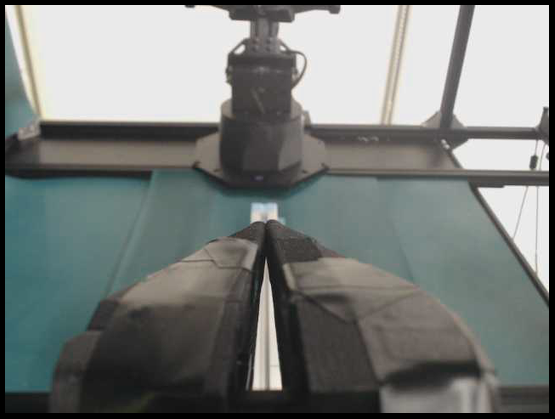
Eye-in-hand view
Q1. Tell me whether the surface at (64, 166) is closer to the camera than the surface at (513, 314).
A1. no

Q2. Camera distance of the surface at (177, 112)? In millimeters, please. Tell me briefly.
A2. Maybe 1508 mm.

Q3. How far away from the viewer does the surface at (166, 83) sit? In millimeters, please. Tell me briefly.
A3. Somewhere near 1466 mm.

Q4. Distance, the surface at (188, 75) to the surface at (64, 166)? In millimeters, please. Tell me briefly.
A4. 745 mm

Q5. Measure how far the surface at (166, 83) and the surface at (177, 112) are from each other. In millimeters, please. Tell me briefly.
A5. ~86 mm

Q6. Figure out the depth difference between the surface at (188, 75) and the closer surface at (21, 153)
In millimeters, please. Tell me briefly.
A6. It's 619 mm deeper.

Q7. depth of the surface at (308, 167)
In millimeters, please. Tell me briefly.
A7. The camera is 767 mm from the surface at (308, 167).

